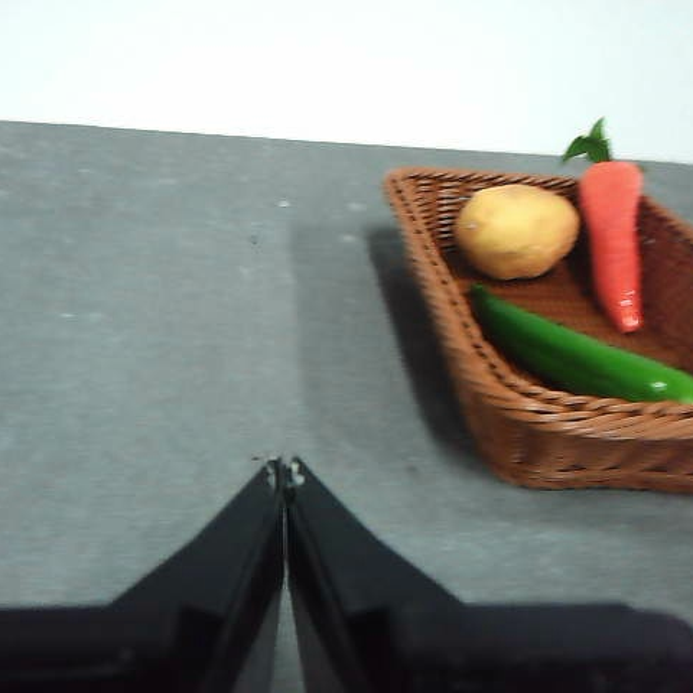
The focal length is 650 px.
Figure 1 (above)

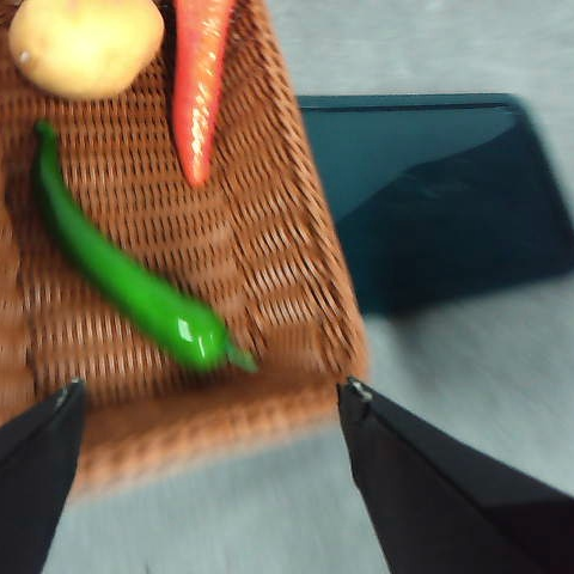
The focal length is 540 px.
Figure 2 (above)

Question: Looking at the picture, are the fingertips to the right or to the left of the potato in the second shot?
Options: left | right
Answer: right

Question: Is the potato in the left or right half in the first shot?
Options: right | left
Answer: right

